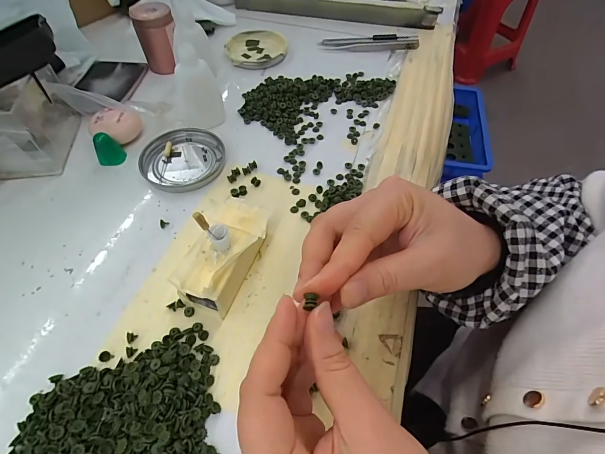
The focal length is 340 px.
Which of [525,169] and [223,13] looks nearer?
[223,13]

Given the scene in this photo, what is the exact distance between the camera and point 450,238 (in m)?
0.188

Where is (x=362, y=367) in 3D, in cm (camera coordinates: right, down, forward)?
(4.0, 9.4, 22.7)

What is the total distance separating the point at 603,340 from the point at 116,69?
0.512 meters

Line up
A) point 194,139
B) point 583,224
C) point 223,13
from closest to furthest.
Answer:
1. point 583,224
2. point 194,139
3. point 223,13

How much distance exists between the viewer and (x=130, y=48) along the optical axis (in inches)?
20.39

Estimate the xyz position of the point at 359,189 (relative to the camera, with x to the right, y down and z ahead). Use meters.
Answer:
(0.052, -0.034, 0.312)

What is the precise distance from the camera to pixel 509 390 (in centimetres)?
20.9

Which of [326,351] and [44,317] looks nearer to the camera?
[326,351]

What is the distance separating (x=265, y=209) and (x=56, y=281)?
0.171 metres

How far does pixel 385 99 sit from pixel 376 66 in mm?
95

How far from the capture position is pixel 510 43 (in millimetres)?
1707

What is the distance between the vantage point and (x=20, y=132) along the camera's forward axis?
28.5cm

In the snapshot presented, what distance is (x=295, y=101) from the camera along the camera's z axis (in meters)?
0.382

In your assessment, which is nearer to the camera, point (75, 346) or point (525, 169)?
point (75, 346)

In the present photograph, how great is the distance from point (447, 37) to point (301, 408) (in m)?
0.504

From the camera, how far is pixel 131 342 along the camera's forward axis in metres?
0.234

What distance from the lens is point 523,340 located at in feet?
0.738

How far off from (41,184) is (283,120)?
0.790 feet

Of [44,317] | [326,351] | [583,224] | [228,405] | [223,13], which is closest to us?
[326,351]

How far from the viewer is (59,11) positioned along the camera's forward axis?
41.3 centimetres

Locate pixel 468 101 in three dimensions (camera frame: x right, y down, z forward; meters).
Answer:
(0.525, -0.398, 1.081)

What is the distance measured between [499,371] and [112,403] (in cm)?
25.0
